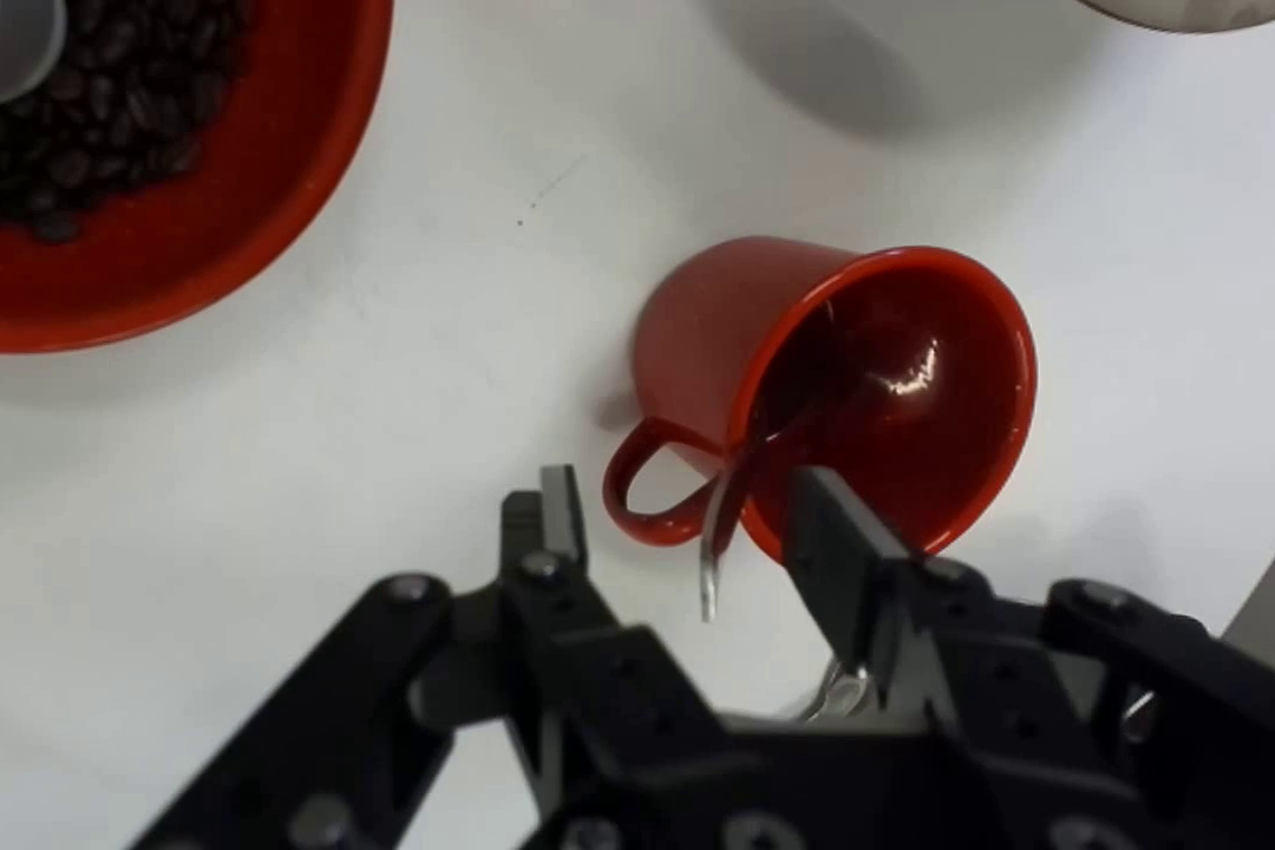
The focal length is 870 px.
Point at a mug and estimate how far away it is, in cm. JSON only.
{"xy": [825, 355], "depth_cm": 27.5}
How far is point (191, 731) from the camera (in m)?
0.296
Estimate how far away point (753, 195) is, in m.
0.284
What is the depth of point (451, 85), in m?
0.251
